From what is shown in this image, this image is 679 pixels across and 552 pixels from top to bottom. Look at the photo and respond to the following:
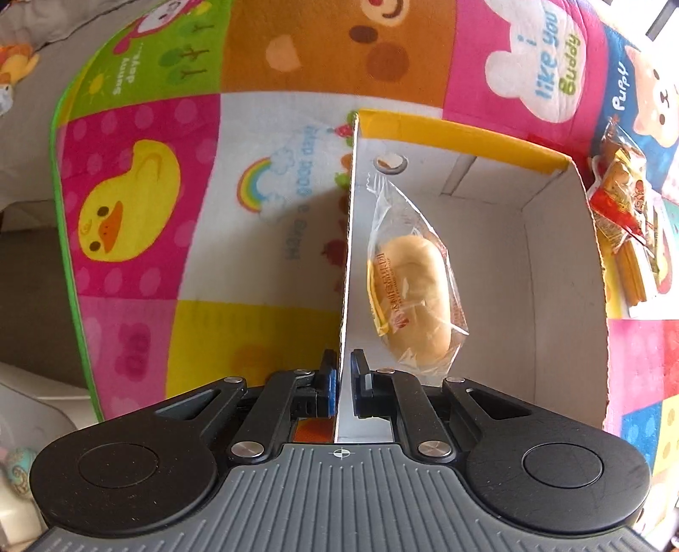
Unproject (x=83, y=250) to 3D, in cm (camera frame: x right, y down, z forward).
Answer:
(-24.2, -2.8, 22.7)

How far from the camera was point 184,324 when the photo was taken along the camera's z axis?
0.200 metres

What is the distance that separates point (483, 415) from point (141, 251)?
261 millimetres

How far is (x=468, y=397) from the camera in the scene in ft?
0.257

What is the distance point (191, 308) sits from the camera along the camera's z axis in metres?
0.203

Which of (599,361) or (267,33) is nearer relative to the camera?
(599,361)

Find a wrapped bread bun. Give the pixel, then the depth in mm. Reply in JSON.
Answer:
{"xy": [410, 293], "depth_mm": 144}

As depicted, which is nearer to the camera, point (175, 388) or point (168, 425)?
point (168, 425)

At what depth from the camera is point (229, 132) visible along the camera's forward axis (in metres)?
0.248

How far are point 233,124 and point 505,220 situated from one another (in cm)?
24.0

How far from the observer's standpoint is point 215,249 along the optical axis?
0.218m

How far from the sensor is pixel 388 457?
58 mm

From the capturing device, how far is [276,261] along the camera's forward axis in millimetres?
214

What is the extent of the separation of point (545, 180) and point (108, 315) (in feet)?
1.146

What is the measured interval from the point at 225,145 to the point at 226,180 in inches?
1.51

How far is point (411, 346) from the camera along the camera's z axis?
0.480 ft

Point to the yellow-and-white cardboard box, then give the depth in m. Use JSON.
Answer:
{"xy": [565, 272], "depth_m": 0.166}

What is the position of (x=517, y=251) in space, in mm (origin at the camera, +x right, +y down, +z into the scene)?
(130, -22, 208)

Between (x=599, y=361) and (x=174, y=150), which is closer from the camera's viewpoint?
(x=599, y=361)
